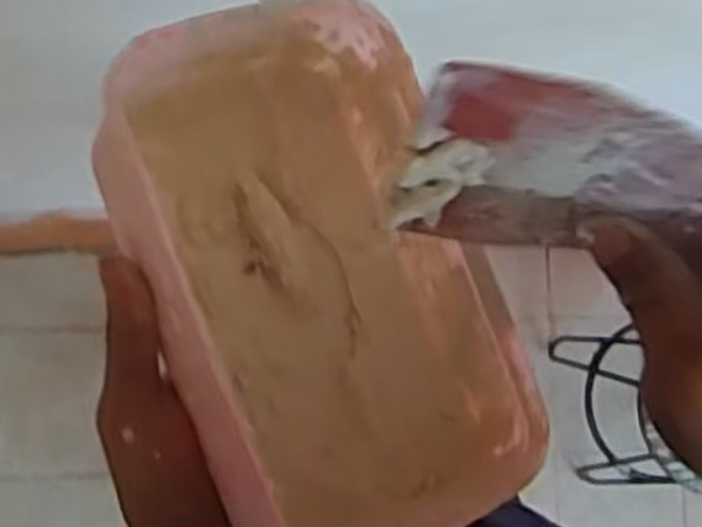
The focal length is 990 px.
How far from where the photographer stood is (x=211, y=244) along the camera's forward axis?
379mm

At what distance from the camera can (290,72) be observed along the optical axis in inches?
15.10

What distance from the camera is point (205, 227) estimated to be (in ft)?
1.240

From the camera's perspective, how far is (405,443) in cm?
38.0

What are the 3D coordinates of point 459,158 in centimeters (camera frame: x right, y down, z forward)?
(2.9, -2.8, 26.6)

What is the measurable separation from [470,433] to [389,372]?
4.0 cm

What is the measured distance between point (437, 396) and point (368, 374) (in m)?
0.029

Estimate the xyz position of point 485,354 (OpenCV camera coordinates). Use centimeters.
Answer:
(5.0, 3.4, 36.2)

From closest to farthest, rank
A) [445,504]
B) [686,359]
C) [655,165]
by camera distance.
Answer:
1. [655,165]
2. [686,359]
3. [445,504]

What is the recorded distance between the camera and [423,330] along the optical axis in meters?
0.387

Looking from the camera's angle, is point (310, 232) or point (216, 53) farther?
point (310, 232)

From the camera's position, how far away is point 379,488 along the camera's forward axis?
14.63 inches

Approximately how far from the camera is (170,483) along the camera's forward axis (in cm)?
36.1

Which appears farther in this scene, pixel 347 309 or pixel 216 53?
pixel 347 309

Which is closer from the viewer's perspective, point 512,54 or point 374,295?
point 374,295

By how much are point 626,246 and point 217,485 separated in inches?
6.75

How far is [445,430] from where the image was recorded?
14.95 inches

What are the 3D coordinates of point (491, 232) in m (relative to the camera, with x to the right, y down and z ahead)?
(0.046, -0.010, 0.320)

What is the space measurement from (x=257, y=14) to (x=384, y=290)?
0.382 feet

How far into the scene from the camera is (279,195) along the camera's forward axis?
38.6 cm

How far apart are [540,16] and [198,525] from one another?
1.307ft

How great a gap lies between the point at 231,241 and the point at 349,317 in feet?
0.179

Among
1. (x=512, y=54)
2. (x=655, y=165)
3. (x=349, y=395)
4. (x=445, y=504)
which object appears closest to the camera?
(x=655, y=165)
